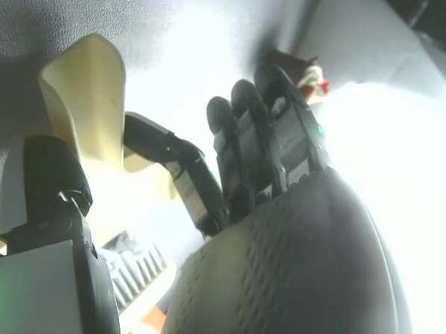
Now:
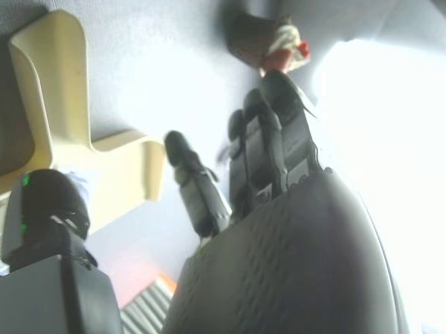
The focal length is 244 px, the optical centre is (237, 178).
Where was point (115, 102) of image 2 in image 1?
[166, 117]
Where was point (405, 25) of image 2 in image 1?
[411, 78]
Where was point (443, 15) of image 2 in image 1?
[443, 74]
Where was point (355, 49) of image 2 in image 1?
[365, 91]
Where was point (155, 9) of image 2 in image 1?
[215, 41]
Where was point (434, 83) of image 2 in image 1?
[430, 128]
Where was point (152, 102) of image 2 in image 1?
[192, 119]
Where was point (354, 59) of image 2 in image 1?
[362, 99]
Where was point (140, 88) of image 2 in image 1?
[186, 107]
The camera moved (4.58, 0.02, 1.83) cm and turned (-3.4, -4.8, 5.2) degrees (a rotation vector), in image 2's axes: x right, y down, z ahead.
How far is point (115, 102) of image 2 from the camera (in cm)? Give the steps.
Match in image 1: (166, 117)
Lens distortion: small
Corrected for the turn = (166, 117) rotated by (3.4, 4.8, -5.2) degrees = (181, 109)
Parallax in x = 181 − 115 = 66 px
Pixels from centre = 181 − 237 = -56 px
Depth = (focal length × move right − pixels from centre × move ahead) ÷ parallax = (244 × 4.58 − (-56) × 1.83) ÷ 66 = (1117.52 − (-102.48)) ÷ 66 = 1220 ÷ 66 = 18.5 cm
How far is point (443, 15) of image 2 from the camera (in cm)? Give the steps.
Match in image 1: (443, 74)
Lens distortion: too large to triangulate
Depth by eye ≈ 22.0 cm
